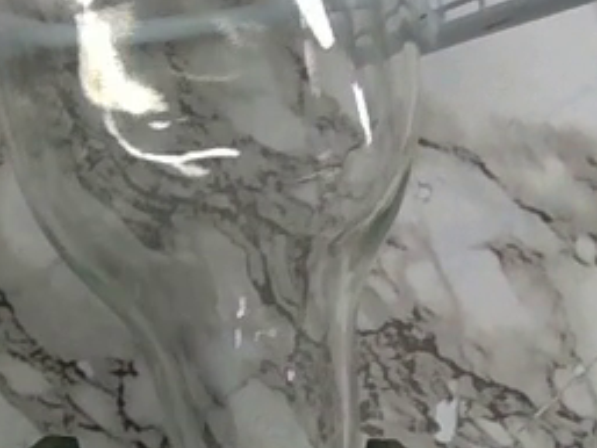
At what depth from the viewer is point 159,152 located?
0.16 metres

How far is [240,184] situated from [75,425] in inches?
2.14

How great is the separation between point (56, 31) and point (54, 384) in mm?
61

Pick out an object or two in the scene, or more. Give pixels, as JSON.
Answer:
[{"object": "clear glass wine bottle", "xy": [212, 117]}]

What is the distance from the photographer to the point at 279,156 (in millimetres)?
165

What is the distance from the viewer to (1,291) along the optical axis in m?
0.17

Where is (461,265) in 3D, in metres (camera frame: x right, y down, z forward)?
(0.032, 0.009, 0.205)

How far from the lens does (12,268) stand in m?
0.17

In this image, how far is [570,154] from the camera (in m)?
0.21

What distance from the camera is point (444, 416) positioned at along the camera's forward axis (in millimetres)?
204

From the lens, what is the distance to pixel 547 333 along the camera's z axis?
0.21m

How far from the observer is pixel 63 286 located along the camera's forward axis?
17.7cm

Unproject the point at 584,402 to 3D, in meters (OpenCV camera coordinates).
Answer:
(0.061, 0.039, 0.216)
